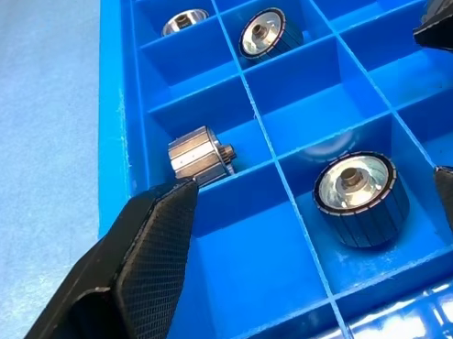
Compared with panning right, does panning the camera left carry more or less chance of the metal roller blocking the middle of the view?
Less

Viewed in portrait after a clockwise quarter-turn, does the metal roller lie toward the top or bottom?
Bottom

